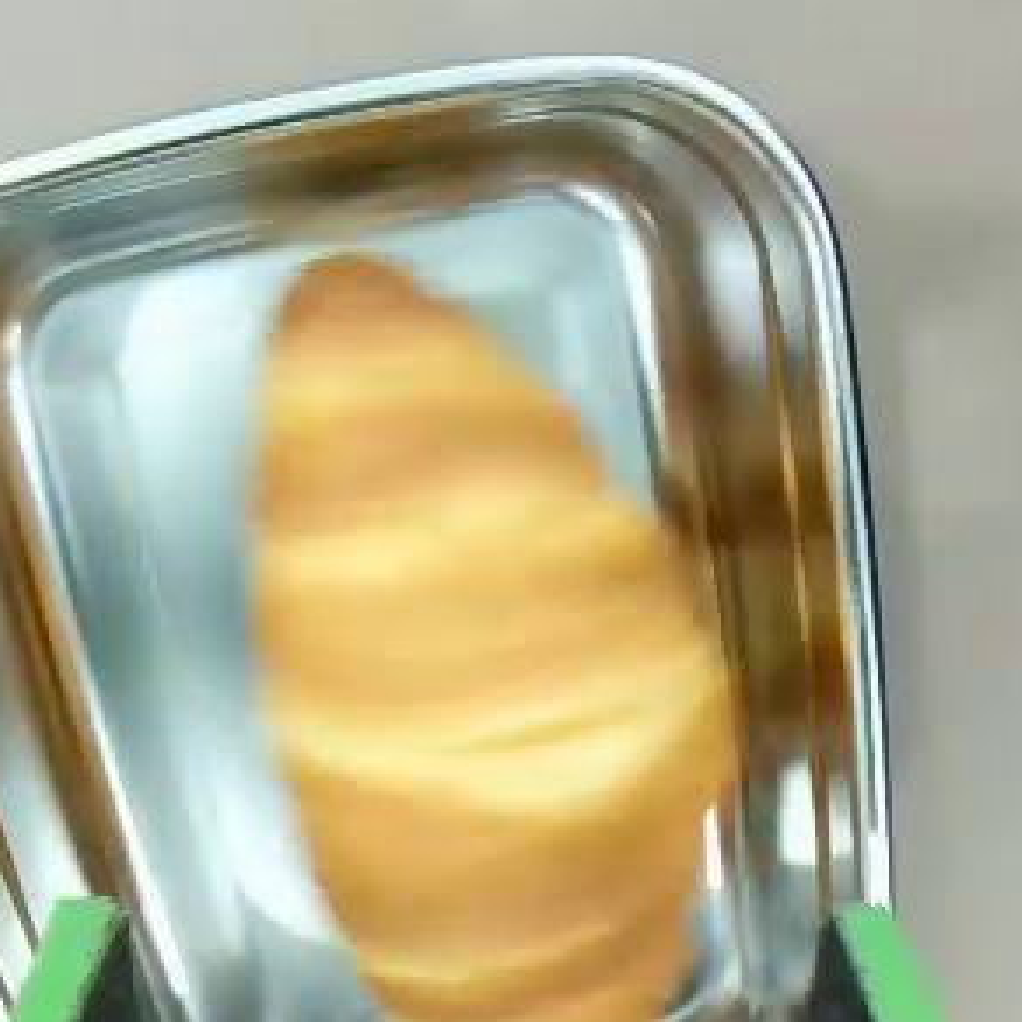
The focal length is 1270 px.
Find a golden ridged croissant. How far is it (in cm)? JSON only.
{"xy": [488, 659], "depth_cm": 16.3}
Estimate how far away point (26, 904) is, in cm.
17.4
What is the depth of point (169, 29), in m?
0.181
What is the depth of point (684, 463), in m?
0.201
